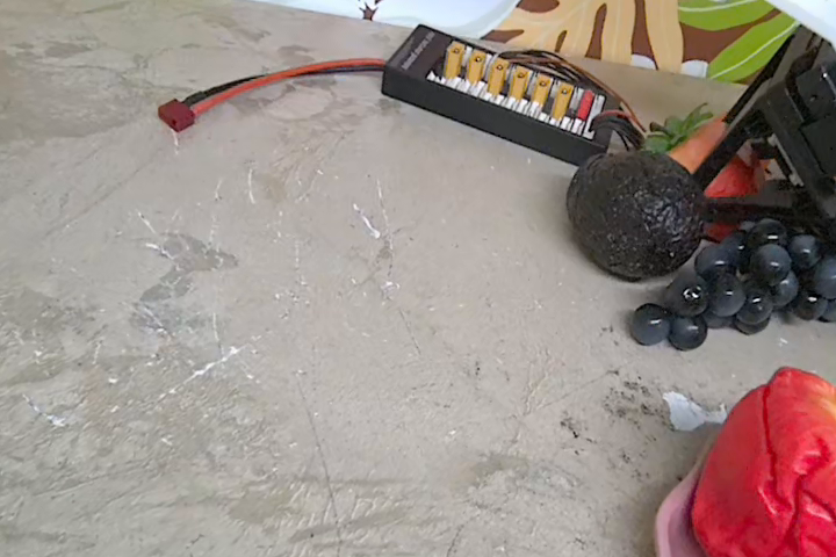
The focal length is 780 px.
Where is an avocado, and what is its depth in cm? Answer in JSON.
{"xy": [636, 208], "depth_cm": 36.0}
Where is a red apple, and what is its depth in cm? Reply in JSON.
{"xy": [814, 498], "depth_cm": 23.2}
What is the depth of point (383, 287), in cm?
34.9
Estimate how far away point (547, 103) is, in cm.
47.7
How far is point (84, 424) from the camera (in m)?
0.264
